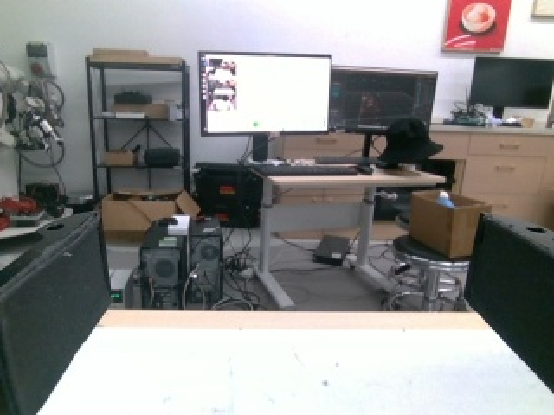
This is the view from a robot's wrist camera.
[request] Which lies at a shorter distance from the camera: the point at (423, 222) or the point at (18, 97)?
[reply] The point at (423, 222), it seems.
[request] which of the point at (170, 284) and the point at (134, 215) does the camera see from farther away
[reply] The farther one is the point at (134, 215).
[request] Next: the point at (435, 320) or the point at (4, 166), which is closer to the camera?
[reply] The point at (435, 320) is in front.
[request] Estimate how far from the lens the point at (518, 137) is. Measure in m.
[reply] It's about 2.82 meters away.
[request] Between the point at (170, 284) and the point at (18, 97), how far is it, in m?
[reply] Around 2.15 meters.
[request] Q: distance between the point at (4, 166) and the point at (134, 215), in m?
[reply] roughly 0.99 meters
